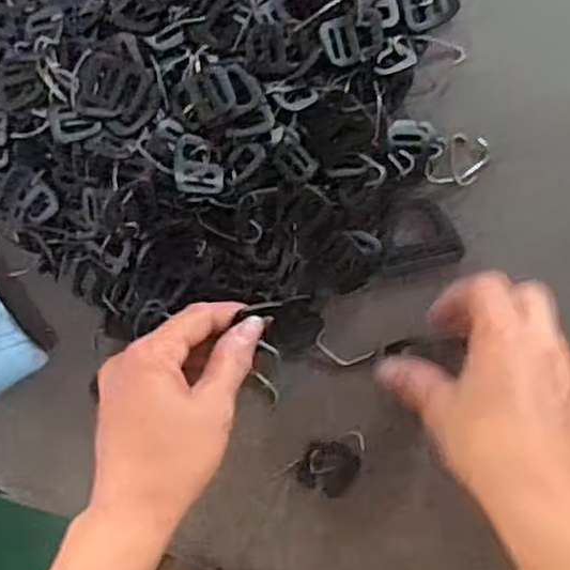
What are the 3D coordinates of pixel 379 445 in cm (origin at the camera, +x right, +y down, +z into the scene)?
(5.3, 9.2, 43.3)

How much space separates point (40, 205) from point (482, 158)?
0.802 ft

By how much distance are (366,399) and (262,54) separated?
0.20 m

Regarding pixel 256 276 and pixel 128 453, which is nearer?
pixel 128 453

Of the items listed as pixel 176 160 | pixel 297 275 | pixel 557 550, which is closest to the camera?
pixel 557 550

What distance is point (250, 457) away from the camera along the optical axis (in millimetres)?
433

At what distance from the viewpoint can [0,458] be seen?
1.429 ft

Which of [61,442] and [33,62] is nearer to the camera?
[33,62]

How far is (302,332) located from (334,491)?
3.69 inches

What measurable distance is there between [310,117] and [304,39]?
0.130ft

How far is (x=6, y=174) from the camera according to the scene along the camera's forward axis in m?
0.40

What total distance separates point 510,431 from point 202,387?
13.4cm

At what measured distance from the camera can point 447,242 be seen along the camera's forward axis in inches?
16.94

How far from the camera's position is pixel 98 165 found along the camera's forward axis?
38.3 centimetres

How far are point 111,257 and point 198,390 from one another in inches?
3.92

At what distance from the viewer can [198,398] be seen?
34.0 cm

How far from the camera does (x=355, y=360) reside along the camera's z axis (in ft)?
1.42

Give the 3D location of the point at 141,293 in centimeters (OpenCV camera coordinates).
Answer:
(-7.9, 0.5, 40.9)

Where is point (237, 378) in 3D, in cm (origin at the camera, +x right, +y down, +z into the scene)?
(-2.3, 4.5, 35.7)

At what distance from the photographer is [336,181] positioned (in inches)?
16.19

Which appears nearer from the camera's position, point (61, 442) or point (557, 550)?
point (557, 550)

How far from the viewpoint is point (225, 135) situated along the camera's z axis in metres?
0.39

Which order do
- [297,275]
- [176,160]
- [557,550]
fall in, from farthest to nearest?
[297,275] → [176,160] → [557,550]
